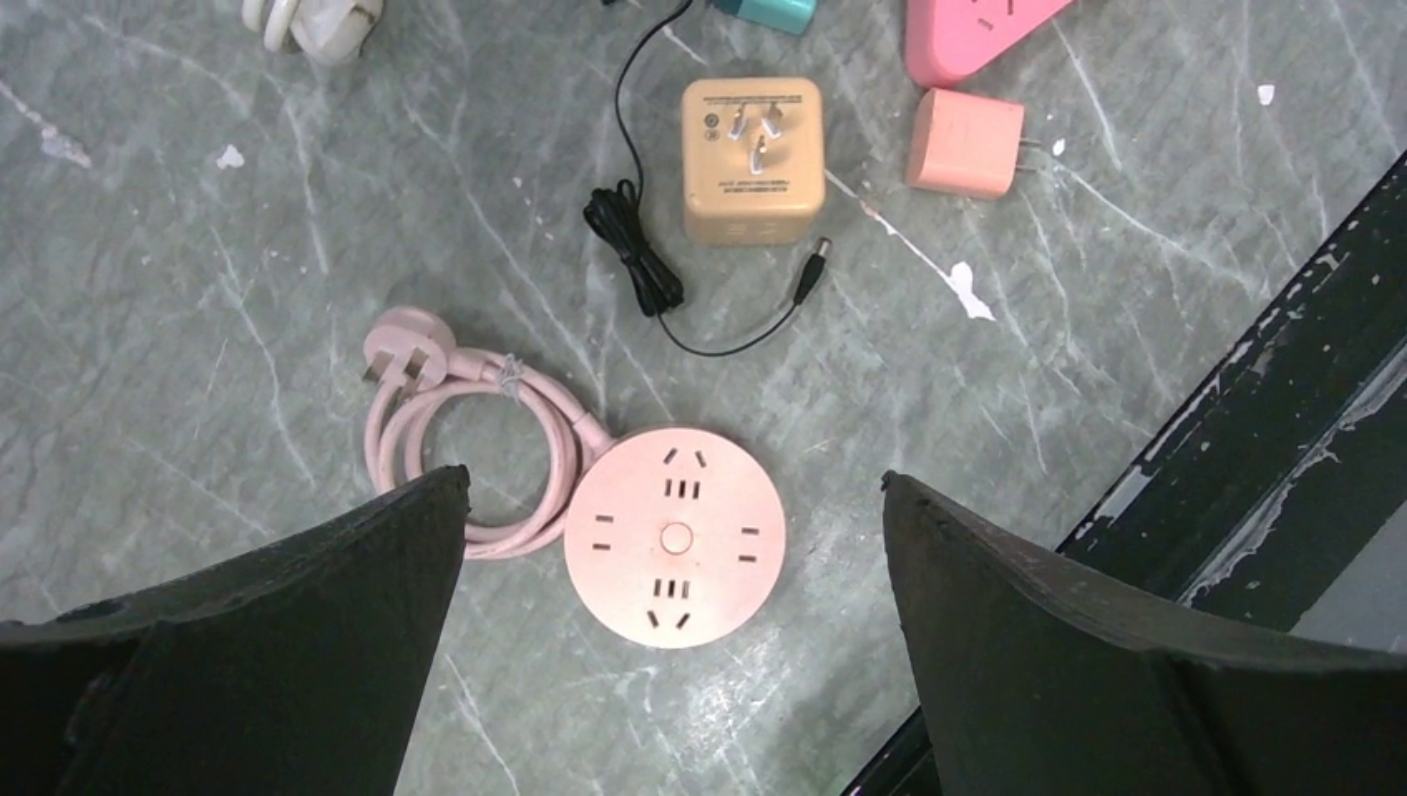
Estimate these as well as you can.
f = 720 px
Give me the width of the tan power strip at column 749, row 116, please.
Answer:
5.6 centimetres
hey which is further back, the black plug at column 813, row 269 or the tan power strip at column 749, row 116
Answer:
the black plug
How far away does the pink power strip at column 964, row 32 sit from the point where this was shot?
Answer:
31.3 centimetres
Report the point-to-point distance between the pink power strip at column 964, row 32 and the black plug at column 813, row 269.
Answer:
12.1 centimetres
